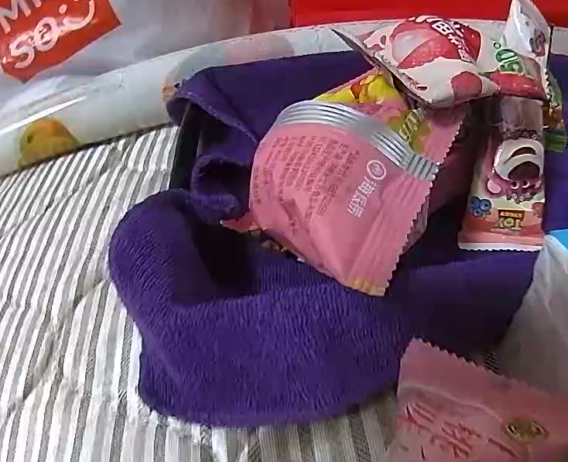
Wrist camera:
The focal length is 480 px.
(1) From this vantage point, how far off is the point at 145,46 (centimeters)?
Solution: Approx. 29.9 cm.
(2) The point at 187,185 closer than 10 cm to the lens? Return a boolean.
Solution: False
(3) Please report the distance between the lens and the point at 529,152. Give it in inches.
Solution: Approx. 6.7 in.
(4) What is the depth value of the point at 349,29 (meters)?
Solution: Approx. 0.288 m.
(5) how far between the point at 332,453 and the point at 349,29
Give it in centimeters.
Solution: Approx. 25.5 cm.
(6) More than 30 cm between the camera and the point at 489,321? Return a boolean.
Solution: False
